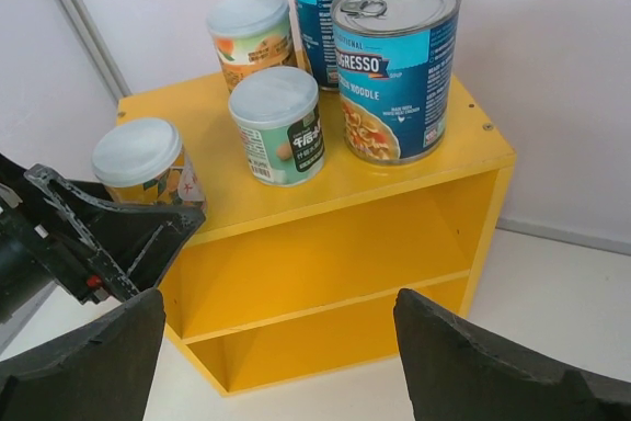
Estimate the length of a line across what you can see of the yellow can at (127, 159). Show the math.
Real span ≈ 6.9 cm
Edges: (92, 156), (191, 165)
Span in the image = √((191 − 92)² + (165 − 156)²) = 99 px
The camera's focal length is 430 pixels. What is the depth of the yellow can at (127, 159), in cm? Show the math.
Depth = focal length × real span / span in the image = 430 × 6.9 / 99 = 30.0 cm
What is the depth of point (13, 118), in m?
0.728
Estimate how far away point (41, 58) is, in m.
0.744
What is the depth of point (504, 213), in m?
0.714
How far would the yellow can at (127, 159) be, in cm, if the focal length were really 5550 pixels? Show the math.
Depth = focal length × real span / span in the image = 5550 × 6.9 / 99 = 386.8 cm
